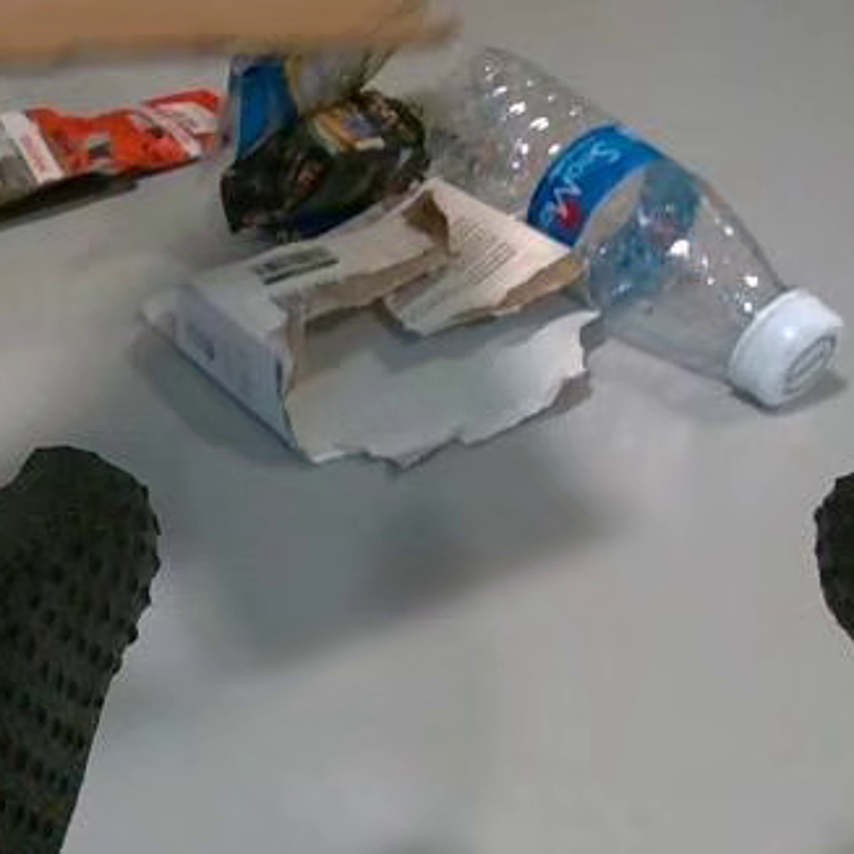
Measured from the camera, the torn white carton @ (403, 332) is 30.7 cm away.
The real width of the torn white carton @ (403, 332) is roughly 10.5 cm.
